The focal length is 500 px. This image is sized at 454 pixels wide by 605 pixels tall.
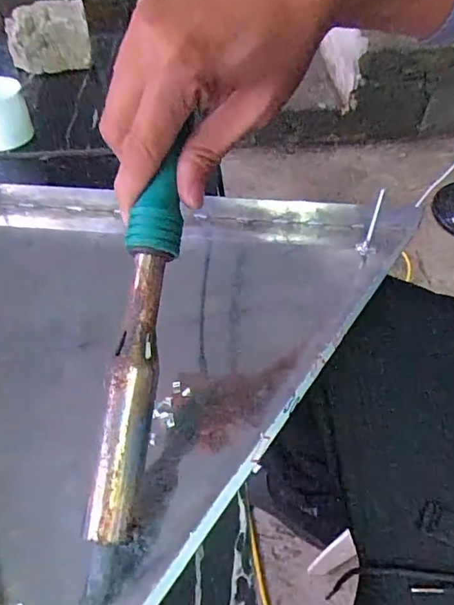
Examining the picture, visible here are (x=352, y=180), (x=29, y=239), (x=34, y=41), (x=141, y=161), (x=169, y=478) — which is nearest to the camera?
(x=141, y=161)

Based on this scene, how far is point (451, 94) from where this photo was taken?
1.573 metres

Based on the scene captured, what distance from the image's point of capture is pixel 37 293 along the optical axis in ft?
1.305

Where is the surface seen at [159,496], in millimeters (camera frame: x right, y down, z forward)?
(-40, 116, 297)

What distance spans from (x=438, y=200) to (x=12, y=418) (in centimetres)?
135.6

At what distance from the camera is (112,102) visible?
0.845 ft

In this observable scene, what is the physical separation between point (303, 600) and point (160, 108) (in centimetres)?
79.3

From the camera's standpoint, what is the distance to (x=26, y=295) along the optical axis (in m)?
0.397

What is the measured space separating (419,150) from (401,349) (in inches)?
54.95

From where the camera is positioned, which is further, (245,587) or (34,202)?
(34,202)

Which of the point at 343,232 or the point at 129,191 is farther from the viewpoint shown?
the point at 343,232

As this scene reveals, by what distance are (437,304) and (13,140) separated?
1.537 ft

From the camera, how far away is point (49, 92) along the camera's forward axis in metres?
0.640

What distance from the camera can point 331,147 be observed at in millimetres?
1687

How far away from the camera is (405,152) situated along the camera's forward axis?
1.640 meters

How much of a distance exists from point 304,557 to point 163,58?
80.8 centimetres

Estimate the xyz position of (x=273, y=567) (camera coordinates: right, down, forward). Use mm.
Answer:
(75, 432, 809)

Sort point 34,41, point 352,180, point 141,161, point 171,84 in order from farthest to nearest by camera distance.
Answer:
1. point 352,180
2. point 34,41
3. point 141,161
4. point 171,84

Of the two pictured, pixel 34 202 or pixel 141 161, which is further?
pixel 34 202

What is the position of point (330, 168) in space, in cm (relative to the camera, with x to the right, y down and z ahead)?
(33.3, -43.1, 161.1)

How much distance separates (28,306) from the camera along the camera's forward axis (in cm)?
39.1

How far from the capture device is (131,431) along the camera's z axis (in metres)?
0.252

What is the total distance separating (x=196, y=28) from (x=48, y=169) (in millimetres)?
366
